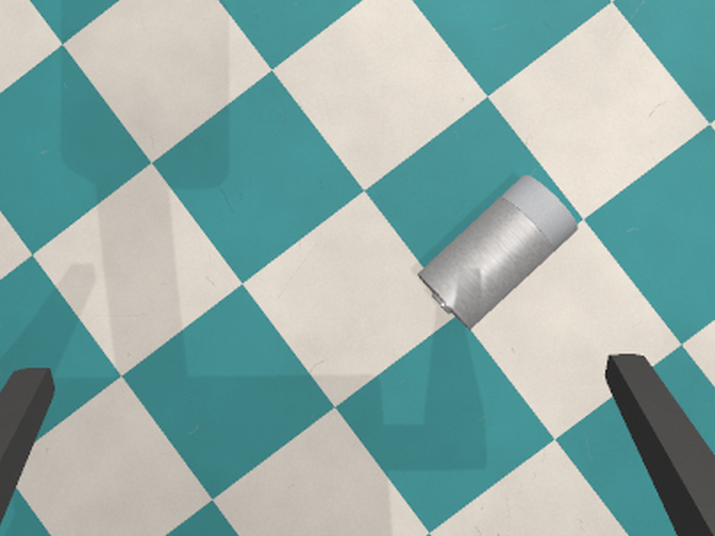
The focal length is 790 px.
real distance the spot at (x=462, y=121) to the battery at (x=498, y=250) (centimetres) = 5.5
distance camera to the spot at (x=202, y=386) (centimetres) = 28.6
the spot at (x=11, y=160) ↔ the spot at (x=326, y=117) distance (centimetres) = 11.8
